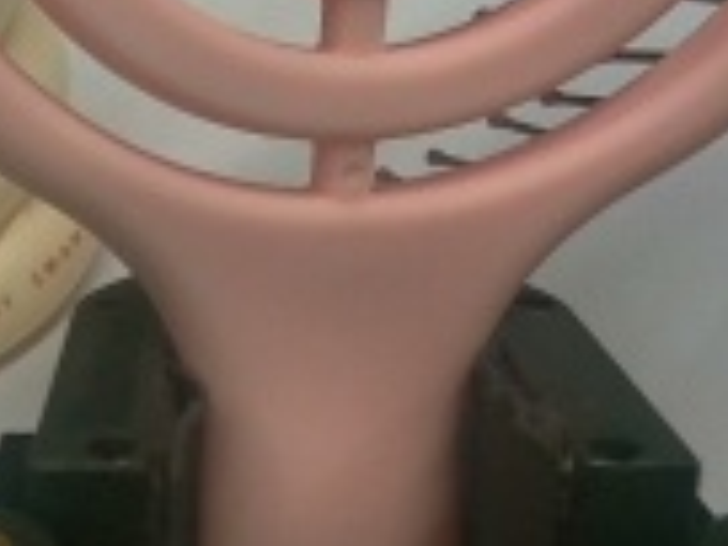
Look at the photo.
### Camera-to-hairbrush seen at 355,93 range in centimeters? Format: JSON
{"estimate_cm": 7.6}

### What's the camera's distance to the surface at 238,377 in centimeters? Format: JSON
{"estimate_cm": 8.5}

### How far away from the viewer does the surface at 580,45 sit in centimeters? Format: JSON
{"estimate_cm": 7.2}

### The surface at 634,345 or the surface at 334,66: which one is nearer the camera? Format: JSON
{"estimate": "surface at 334,66"}

### Calculate the distance from the surface at 575,24 to the hairbrush seen at 355,93. Report lengths in centimeters. Format: JSON
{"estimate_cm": 1.4}

### In this picture, how far from the camera is the surface at 479,361 in centimeters? Format: JSON
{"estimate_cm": 9.0}

### Range to the surface at 575,24 in centimeters? Format: JSON
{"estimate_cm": 7.1}

